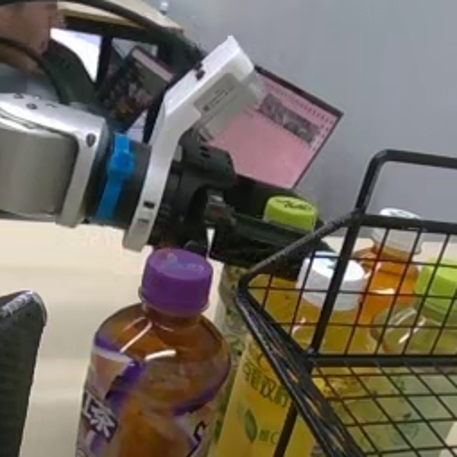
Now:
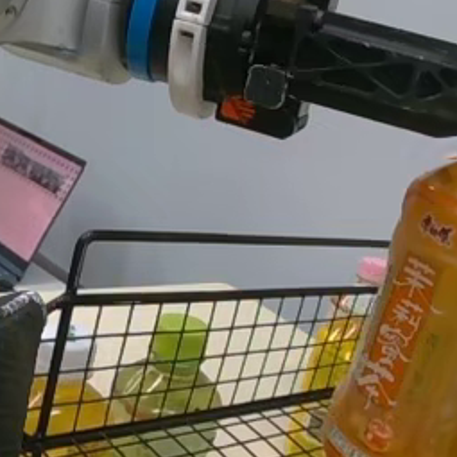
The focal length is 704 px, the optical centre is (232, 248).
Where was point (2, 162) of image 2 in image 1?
[260, 110]
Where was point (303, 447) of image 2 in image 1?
out of view
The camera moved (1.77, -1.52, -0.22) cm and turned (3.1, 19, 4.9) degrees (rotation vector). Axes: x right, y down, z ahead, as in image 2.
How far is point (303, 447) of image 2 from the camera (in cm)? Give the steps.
In image 1: out of view, so can't triangulate
Estimated depth ~ 52.8 cm
